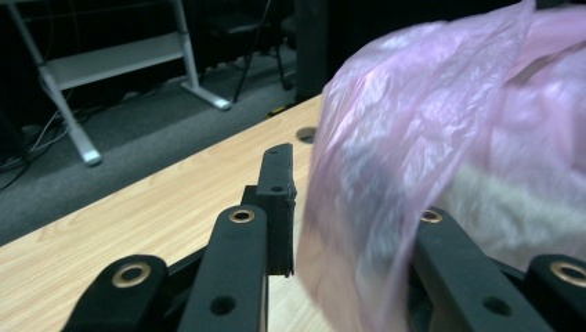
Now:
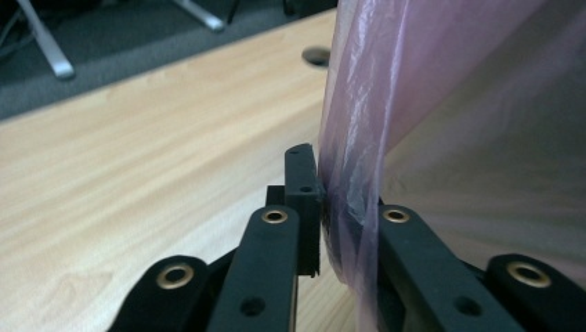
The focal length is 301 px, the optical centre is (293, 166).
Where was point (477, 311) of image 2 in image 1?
on the gripper
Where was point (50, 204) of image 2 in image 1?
hidden
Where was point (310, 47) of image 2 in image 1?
[302, 128]
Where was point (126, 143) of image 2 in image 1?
[167, 217]
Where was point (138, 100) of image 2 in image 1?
[173, 183]
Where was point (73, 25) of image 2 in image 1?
[100, 118]
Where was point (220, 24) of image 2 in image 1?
[227, 103]
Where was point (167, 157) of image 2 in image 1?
[198, 225]
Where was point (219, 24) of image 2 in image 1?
[226, 104]
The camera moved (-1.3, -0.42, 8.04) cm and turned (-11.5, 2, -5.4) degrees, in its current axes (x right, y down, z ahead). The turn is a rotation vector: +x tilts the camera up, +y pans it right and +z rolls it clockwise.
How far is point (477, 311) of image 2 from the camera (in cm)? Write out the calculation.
In image 1: it moves with the camera, so can't triangulate
Depth ≈ 5.0 cm
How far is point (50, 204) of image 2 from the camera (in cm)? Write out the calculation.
In image 1: hidden, so can't triangulate
Depth ≈ 21.1 cm
